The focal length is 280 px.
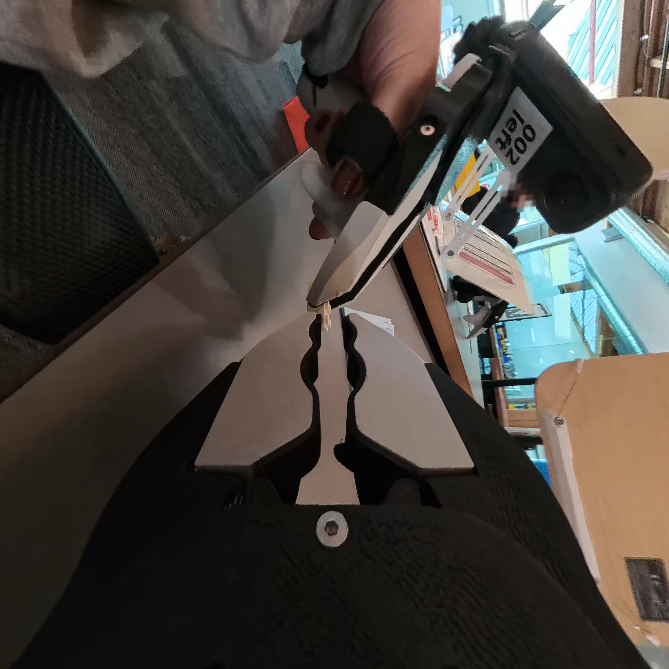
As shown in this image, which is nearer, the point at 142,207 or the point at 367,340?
the point at 367,340

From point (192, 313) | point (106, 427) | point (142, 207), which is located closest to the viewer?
point (106, 427)

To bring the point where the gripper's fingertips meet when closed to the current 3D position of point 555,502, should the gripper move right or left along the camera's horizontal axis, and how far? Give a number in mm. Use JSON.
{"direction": "right", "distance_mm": 46}

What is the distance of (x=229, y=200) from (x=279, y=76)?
105.2 centimetres

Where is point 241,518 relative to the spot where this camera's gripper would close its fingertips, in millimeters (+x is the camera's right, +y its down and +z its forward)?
(-16, 42, -93)

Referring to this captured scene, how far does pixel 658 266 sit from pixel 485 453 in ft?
17.572

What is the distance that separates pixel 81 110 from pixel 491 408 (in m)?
2.474

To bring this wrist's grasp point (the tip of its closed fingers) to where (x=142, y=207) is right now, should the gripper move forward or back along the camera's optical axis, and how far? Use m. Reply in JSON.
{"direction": "forward", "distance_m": 0.694}

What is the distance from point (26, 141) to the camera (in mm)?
111

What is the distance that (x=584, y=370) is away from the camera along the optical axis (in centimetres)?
38.4

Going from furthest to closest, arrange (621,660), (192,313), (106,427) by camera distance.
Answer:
(192,313), (106,427), (621,660)

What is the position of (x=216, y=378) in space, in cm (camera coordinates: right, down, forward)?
(-3.7, 1.4, 8.8)

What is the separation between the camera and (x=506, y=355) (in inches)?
191.79

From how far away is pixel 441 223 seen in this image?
20.59 inches

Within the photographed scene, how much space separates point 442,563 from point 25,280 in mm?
158

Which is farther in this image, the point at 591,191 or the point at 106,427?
the point at 591,191

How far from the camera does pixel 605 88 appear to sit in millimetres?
4002

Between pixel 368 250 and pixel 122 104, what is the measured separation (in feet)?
3.787

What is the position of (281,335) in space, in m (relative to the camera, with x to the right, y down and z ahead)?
(-0.021, 0.000, 0.109)

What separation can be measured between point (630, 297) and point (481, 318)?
488.4 centimetres

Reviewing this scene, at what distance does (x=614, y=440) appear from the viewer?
367mm

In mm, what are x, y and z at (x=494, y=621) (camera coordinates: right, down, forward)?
(23, 41, 40)

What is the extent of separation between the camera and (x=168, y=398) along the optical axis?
0.380 feet

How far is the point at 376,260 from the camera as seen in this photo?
0.168 m

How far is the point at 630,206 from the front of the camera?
180.82 inches

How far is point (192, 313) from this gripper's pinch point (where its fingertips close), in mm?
67

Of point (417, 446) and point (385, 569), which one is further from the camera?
point (417, 446)
